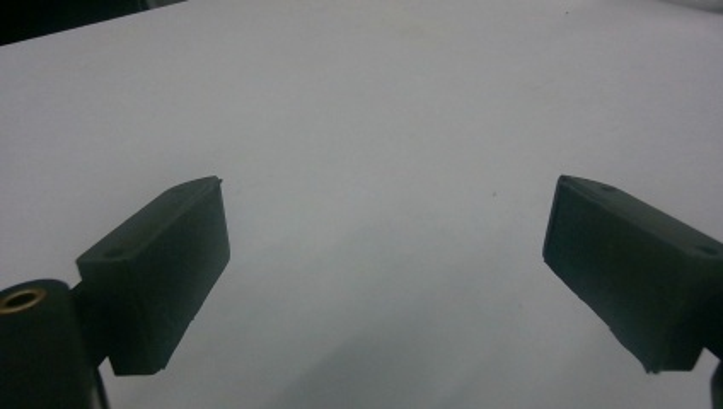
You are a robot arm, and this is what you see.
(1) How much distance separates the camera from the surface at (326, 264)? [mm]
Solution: approximately 149 mm
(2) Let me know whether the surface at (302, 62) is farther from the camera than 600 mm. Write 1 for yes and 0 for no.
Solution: 0
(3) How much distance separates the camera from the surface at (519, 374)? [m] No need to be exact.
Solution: approximately 0.12 m
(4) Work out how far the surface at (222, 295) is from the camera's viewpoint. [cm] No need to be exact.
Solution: approximately 14 cm
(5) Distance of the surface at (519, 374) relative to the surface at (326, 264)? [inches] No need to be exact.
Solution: approximately 3 in
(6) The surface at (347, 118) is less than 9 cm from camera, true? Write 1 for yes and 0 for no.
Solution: 0
